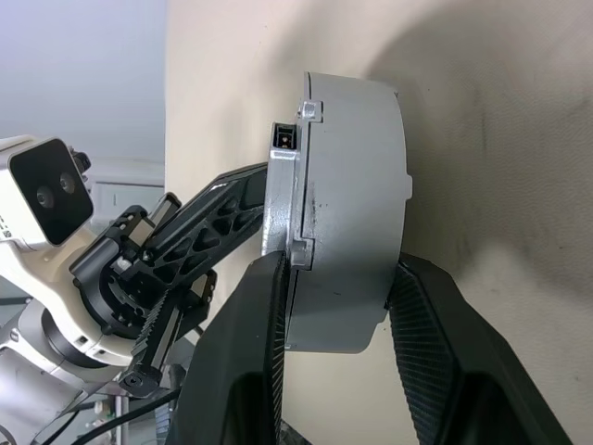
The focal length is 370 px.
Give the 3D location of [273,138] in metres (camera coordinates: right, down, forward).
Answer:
(-0.006, -0.025, 0.103)

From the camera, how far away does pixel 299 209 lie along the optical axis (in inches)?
3.26

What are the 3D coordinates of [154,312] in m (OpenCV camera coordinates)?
(-0.059, 0.037, 0.154)

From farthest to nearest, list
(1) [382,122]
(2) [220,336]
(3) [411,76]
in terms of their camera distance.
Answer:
1. (3) [411,76]
2. (1) [382,122]
3. (2) [220,336]

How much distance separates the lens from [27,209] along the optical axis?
0.14 metres

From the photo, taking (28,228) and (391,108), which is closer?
(391,108)

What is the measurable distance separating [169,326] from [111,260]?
0.119 ft

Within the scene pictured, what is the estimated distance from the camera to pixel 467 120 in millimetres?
108

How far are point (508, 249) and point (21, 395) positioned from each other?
235 mm

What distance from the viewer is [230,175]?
0.14 metres

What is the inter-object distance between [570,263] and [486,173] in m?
0.03

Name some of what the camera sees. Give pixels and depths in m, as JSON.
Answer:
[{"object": "motor housing", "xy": [357, 204], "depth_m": 0.083}]

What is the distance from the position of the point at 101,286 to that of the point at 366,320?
117mm

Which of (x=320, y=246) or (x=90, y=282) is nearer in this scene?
(x=320, y=246)

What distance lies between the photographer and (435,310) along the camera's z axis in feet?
0.22

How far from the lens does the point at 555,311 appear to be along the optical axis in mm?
92

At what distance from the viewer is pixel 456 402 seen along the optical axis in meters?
0.06

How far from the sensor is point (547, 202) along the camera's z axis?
0.09 m
